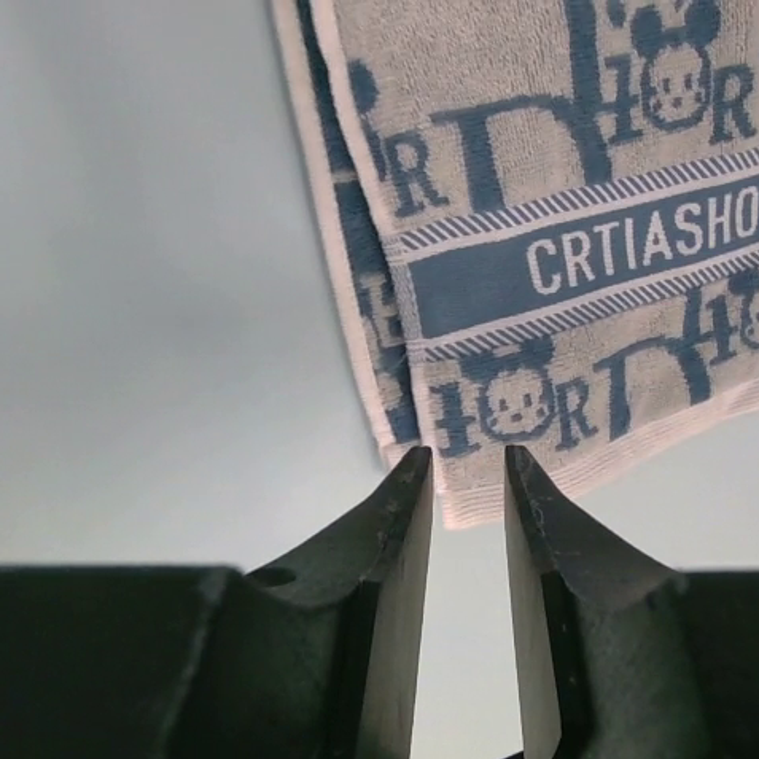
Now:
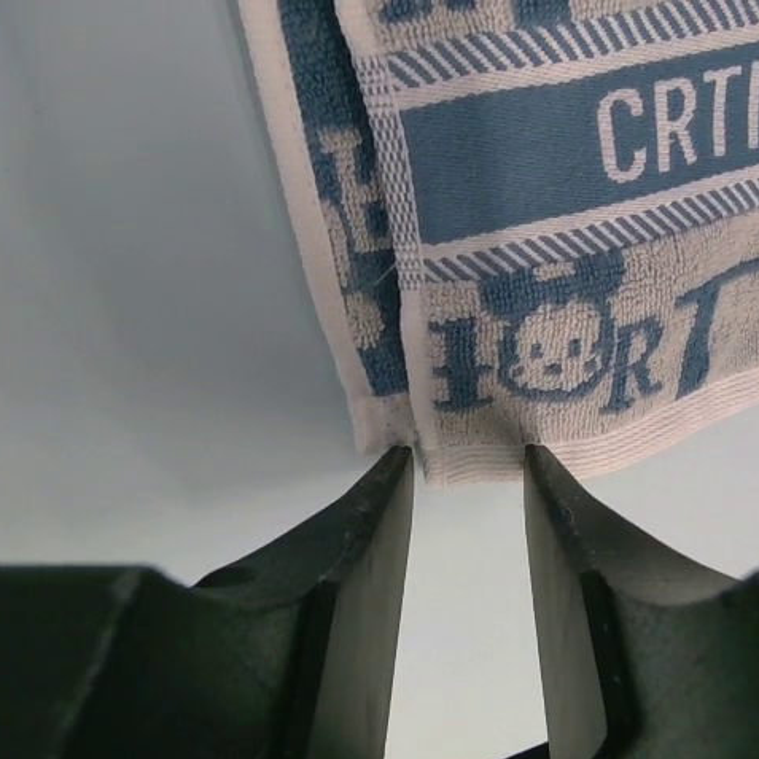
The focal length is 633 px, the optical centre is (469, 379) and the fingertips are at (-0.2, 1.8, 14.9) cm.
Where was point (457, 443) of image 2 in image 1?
[460, 488]
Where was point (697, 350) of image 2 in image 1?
[619, 403]
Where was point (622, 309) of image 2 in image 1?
[556, 372]
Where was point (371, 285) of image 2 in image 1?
[393, 367]
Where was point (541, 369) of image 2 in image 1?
[509, 418]
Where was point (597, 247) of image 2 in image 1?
[534, 334]
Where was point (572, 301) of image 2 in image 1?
[520, 368]
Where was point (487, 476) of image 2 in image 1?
[485, 515]
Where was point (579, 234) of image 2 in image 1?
[522, 327]
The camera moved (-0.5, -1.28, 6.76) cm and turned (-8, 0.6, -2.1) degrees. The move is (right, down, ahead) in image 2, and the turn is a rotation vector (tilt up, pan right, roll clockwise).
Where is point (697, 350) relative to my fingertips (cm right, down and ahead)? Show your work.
Same point in image 1: (619, 403)
Lens distortion: small
With the camera's turn undone = (619, 403) rotated by (8, -0.6, 2.1) degrees = (613, 320)
Shift in x = 613 − 697 = -84 px
Pixels from centre = 613 − 469 = 144 px
Depth = (focal length × move right − pixels from centre × move ahead) ÷ shift = (633 × (-0.5) − 144 × 6.76) ÷ (-84) = (-316.5 − 973.44) ÷ (-84) = -1289.94 ÷ (-84) = 15.4 cm
Right of the camera = (x − centre x) × depth ÷ focal length = (697 − 469) × 15.4 ÷ 633 = 5.5 cm
Down from the camera = (y − centre y) × depth ÷ focal length = (350 − 379) × 15.4 ÷ 633 = -0.7 cm
From the fingertips = (right, down, depth) − fingertips = (5.5, -0.7, 15.4) − (-0.2, 1.8, 14.9) = (5.7, -2.5, 0.5) cm
Would the fingertips close on that exact spot? no
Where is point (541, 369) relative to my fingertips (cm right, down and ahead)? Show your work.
Same point in image 1: (509, 418)
Lens distortion: small
With the camera's turn undone = (509, 418) rotated by (8, -0.6, 2.1) degrees = (503, 331)
Shift in x = 503 − 541 = -38 px
Pixels from centre = 503 − 469 = 34 px
Depth = (focal length × move right − pixels from centre × move ahead) ÷ shift = (633 × (-0.5) − 34 × 6.76) ÷ (-38) = (-316.5 − 229.84) ÷ (-38) = -546.34 ÷ (-38) = 14.4 cm
Right of the camera = (x − centre x) × depth ÷ focal length = (541 − 469) × 14.4 ÷ 633 = 1.6 cm
Down from the camera = (y − centre y) × depth ÷ focal length = (369 − 379) × 14.4 ÷ 633 = -0.2 cm
From the fingertips = (right, down, depth) − fingertips = (1.6, -0.2, 14.4) − (-0.2, 1.8, 14.9) = (1.8, -2.0, -0.5) cm
Would the fingertips close on that exact spot? maybe
